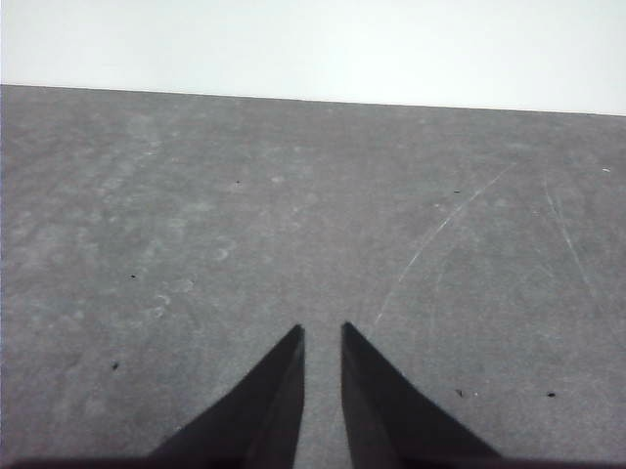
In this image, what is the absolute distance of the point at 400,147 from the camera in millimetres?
555

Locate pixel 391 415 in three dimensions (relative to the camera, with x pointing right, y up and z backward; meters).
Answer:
(0.012, -0.032, -0.077)

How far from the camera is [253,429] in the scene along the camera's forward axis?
0.073 metres

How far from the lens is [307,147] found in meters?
0.541

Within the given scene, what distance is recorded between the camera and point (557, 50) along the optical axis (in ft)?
2.069

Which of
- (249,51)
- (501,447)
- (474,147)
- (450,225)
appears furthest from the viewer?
(249,51)

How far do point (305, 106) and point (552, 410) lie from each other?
534 mm

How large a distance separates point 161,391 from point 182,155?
320 mm

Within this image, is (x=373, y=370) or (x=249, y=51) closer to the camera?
(x=373, y=370)

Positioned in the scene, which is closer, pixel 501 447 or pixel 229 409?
pixel 229 409

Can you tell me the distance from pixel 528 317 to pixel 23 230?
0.399m

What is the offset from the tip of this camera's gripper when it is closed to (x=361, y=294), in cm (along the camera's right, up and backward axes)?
(2.8, -1.5, -19.6)

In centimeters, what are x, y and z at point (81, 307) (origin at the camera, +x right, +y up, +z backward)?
(-15.9, -5.0, -29.6)

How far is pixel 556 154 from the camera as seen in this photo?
1.828 ft

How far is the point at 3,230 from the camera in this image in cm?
36.5

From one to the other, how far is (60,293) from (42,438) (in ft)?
0.374

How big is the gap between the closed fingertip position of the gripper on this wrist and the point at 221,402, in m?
0.046

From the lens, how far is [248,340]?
27.9 cm

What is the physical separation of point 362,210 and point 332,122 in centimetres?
24.3

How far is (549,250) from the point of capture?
0.378 m

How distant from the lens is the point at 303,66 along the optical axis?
659 millimetres

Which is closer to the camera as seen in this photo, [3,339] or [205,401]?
[205,401]

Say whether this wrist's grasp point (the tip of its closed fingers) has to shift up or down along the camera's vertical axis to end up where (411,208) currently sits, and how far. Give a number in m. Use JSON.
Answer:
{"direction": "up", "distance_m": 0.054}

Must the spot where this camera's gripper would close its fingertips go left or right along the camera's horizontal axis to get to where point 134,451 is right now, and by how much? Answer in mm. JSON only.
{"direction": "left", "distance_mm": 92}

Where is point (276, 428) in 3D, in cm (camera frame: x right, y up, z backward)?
(-0.8, -3.7, -8.3)

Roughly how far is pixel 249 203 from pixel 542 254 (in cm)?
26.3

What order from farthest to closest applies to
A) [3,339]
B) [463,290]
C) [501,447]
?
1. [463,290]
2. [3,339]
3. [501,447]
